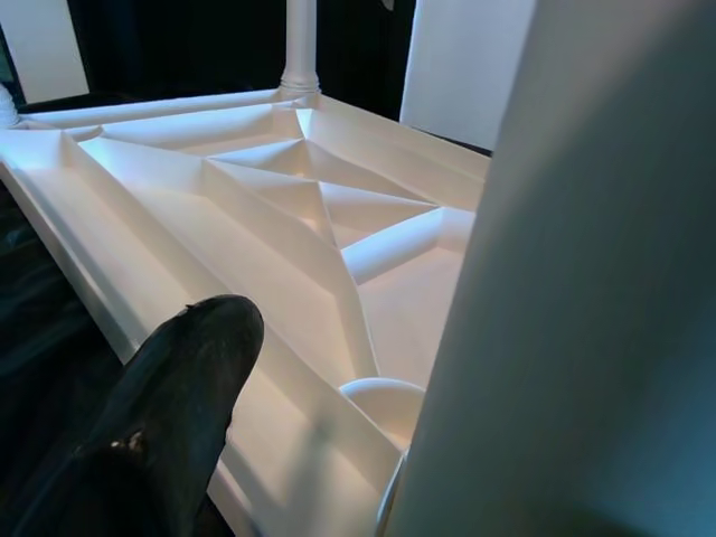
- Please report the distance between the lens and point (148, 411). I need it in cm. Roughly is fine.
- 6cm.
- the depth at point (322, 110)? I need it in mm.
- 474mm.
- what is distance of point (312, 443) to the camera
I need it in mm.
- 143mm.
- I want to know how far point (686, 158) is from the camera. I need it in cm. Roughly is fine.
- 4cm.
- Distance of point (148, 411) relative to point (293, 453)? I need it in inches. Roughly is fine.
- 3in.
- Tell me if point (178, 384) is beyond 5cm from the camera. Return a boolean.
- True
